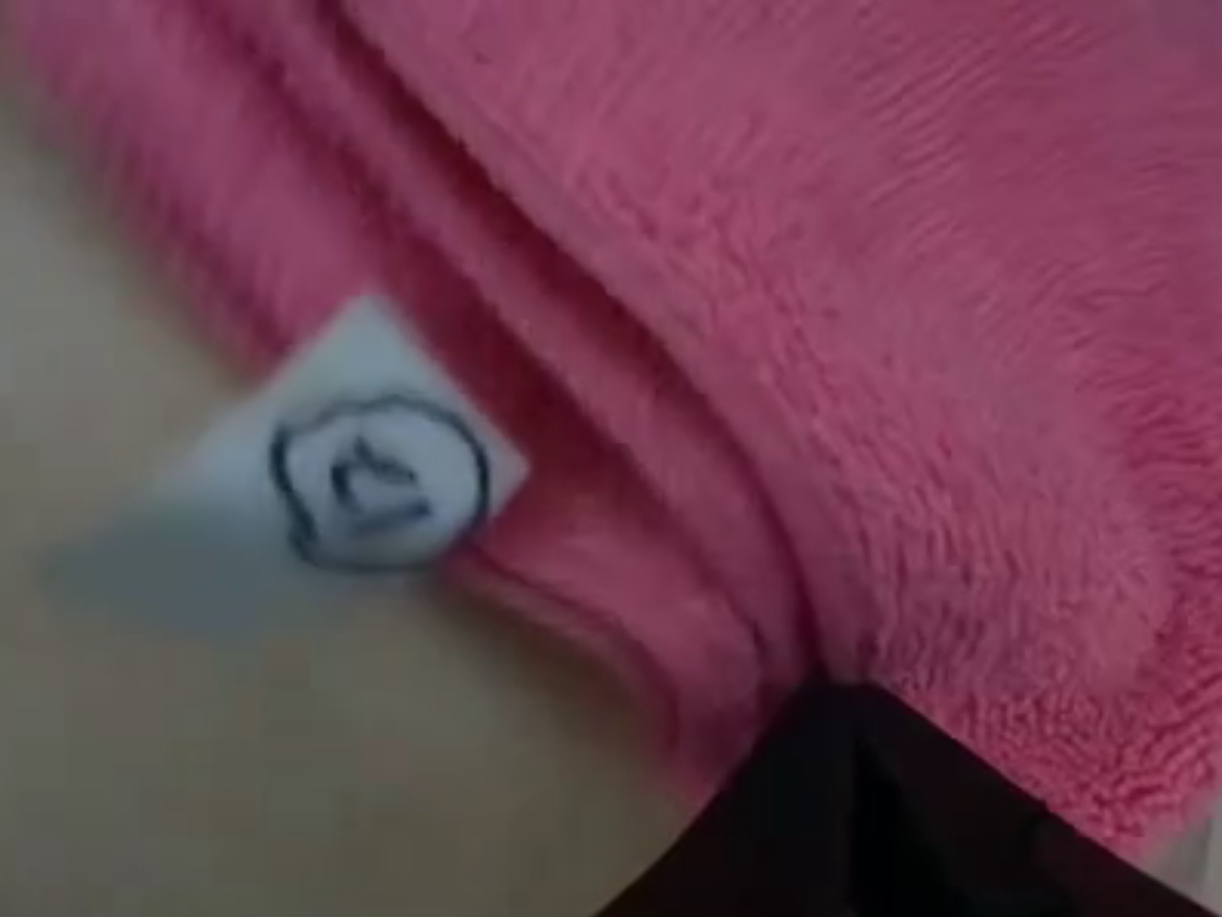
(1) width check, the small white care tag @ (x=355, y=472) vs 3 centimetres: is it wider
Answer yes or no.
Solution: no
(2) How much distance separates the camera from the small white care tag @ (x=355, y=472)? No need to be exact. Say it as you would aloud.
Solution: ten centimetres
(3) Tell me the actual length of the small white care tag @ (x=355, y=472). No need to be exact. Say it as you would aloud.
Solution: four centimetres
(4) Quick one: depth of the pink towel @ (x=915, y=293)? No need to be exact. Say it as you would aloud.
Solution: thirteen centimetres
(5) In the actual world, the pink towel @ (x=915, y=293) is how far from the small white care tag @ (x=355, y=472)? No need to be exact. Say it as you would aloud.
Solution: seven centimetres
